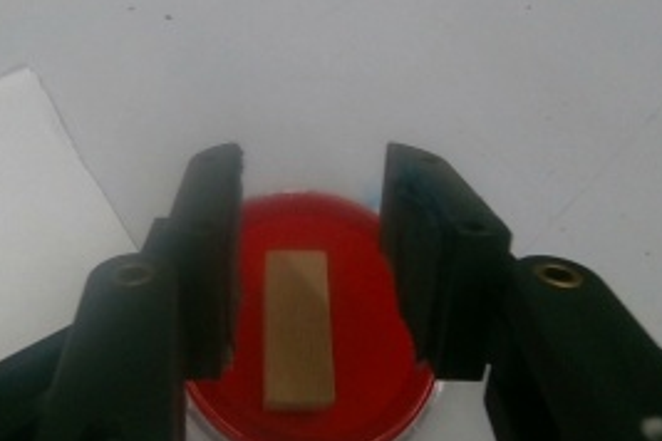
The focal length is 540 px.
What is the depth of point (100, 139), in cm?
18.8
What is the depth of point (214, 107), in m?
0.199
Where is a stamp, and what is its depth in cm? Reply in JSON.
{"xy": [298, 328], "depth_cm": 12.3}
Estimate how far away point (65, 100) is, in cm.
19.6
